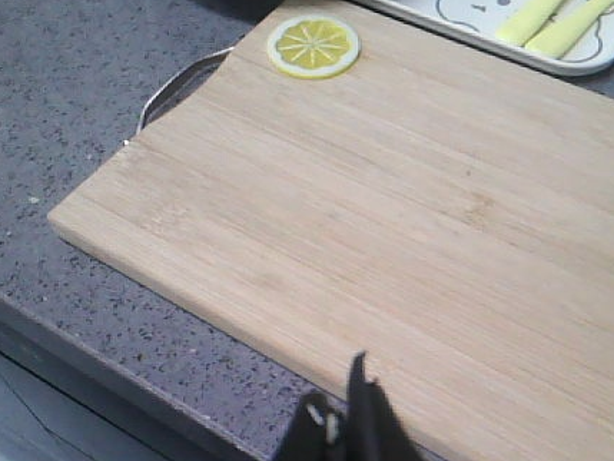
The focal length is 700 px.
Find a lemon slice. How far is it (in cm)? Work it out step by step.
Position in the image: (311, 46)
Edge pixels: (266, 46), (359, 46)
Apparent size = 359 - 266 = 93 px
Real size ≈ 5.7 cm
Distance = focal length * real size / apparent size = 700 * 5.7 / 93 = 42.9 cm
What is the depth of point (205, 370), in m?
0.325
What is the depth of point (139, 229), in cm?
35.5
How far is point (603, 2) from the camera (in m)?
0.483
